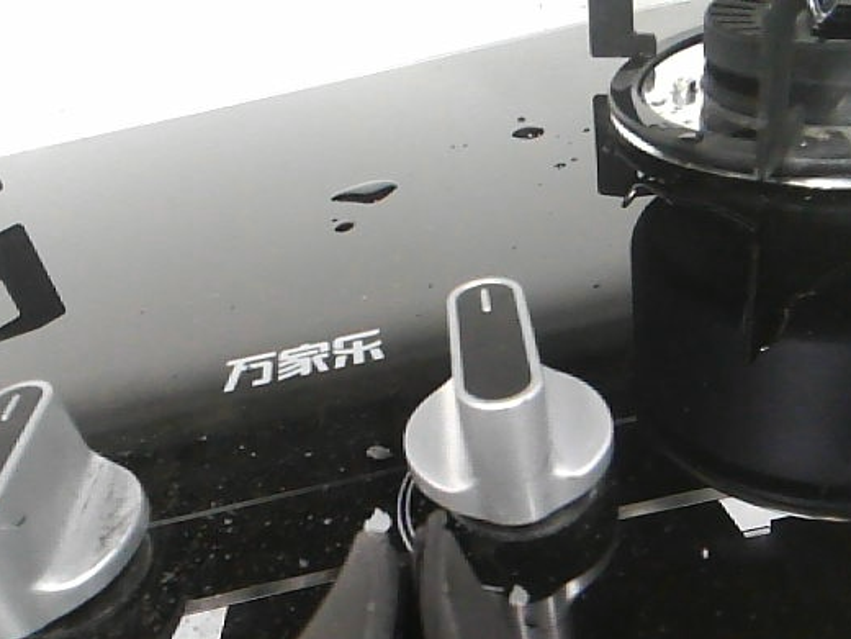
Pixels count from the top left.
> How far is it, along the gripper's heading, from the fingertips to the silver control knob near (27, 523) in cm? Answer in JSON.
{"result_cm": 3.8}
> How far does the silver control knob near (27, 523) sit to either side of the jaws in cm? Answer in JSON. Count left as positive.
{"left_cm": 7.1}
